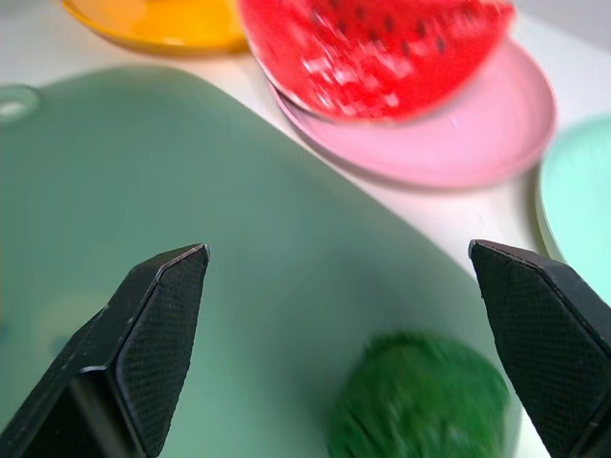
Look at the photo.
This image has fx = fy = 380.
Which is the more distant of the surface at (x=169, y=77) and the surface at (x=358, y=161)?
The surface at (x=169, y=77)
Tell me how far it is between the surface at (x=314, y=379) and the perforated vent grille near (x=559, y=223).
Not in frame
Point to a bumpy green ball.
(x=421, y=400)
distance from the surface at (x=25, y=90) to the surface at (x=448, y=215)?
27.2 cm
